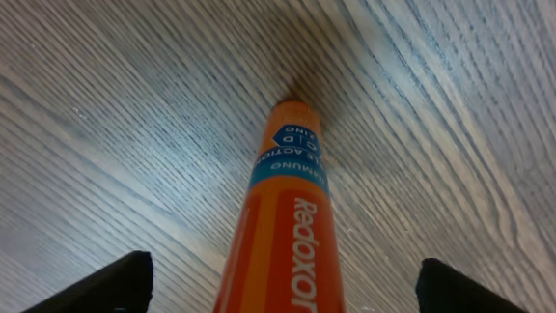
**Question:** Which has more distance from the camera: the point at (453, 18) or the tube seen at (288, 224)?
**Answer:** point at (453, 18)

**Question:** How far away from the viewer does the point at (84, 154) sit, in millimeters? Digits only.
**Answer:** 172

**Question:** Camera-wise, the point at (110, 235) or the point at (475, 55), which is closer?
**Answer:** point at (475, 55)

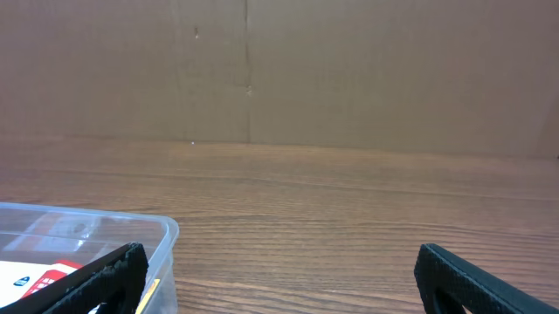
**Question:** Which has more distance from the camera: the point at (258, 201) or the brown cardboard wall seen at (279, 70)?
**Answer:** brown cardboard wall seen at (279, 70)

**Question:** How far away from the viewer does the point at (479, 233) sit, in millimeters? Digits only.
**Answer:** 382

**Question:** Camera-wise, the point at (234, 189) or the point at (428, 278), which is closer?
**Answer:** point at (428, 278)

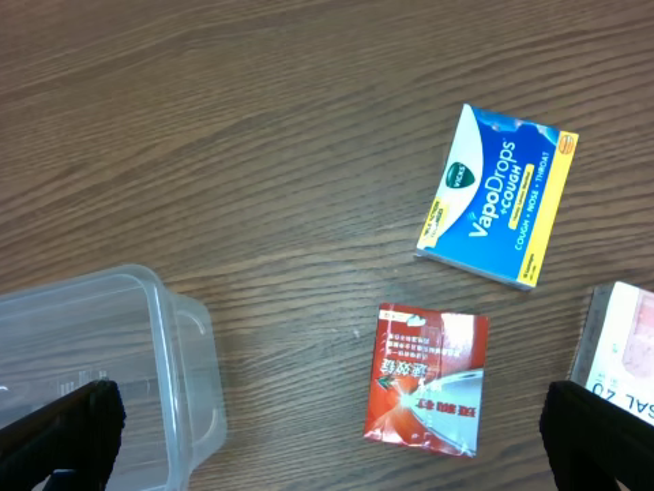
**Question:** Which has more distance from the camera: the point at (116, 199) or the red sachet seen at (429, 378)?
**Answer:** point at (116, 199)

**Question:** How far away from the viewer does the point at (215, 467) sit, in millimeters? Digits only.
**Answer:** 316

